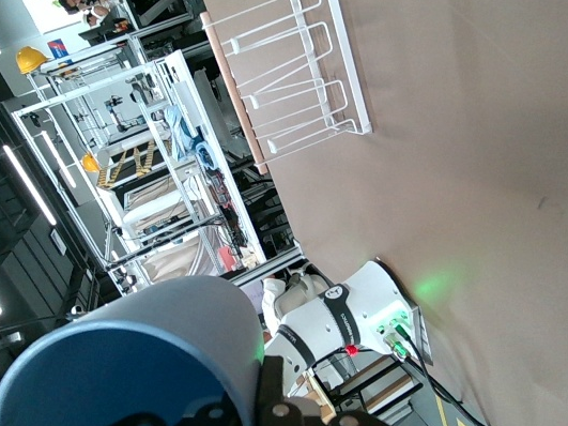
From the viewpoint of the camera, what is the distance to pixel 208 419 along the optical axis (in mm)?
112

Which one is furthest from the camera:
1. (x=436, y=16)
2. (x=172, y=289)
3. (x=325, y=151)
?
(x=325, y=151)

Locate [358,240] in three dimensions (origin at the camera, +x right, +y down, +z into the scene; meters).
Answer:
(0.181, 0.066, 0.999)

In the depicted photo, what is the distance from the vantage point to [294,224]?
5.211 feet

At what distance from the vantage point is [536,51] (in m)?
0.364

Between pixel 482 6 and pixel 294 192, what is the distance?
982 mm

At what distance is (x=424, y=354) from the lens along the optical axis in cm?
93.9

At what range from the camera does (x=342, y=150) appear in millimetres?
845

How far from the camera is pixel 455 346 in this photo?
0.770 metres

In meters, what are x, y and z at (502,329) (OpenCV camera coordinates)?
(0.322, 0.172, 0.600)

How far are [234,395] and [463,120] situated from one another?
0.463 m

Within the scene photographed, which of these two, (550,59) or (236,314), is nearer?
(236,314)

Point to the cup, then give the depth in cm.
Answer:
(124,375), 17.9 cm

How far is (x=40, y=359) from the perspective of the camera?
13.5 centimetres

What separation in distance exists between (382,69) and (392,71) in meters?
0.023

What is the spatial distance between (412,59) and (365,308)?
512 mm

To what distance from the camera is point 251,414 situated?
0.393ft

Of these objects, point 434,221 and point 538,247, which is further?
point 434,221
